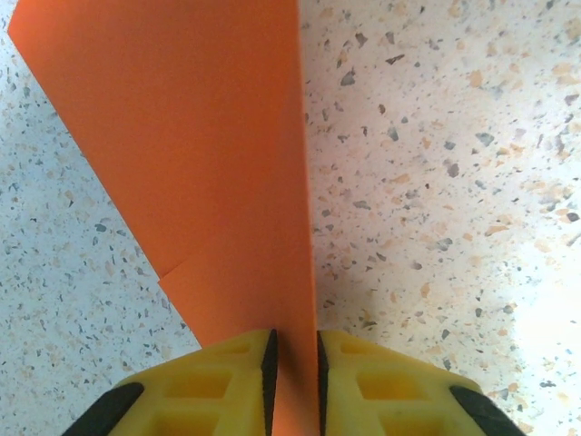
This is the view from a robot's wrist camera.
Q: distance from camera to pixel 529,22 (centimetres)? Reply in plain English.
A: Pixel 529,22 appears at a camera distance of 7.7 centimetres.
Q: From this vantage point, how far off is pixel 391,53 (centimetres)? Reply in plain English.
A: Along the camera's viewing axis, pixel 391,53 is 8.7 centimetres out.
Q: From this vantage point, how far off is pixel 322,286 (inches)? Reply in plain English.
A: From the lens, pixel 322,286 is about 4.0 inches away.
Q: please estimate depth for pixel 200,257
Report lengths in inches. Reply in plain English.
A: The estimated depth of pixel 200,257 from the camera is 4.4 inches.
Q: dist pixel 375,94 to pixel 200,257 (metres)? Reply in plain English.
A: Measured in 3D, the distance from pixel 375,94 to pixel 200,257 is 0.070 metres.
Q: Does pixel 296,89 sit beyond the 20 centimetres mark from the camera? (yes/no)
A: no
